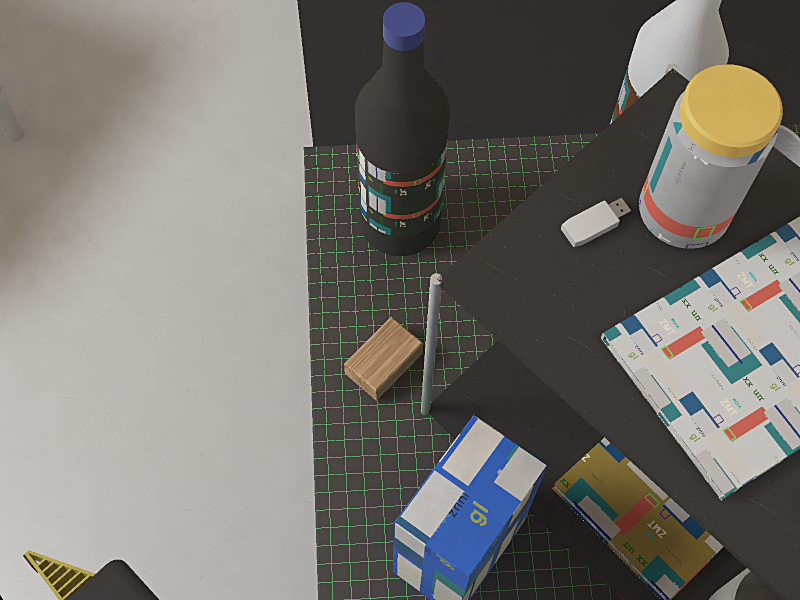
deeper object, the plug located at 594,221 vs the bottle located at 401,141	bottle
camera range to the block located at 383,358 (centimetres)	103.2
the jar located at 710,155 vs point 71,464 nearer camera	jar located at 710,155
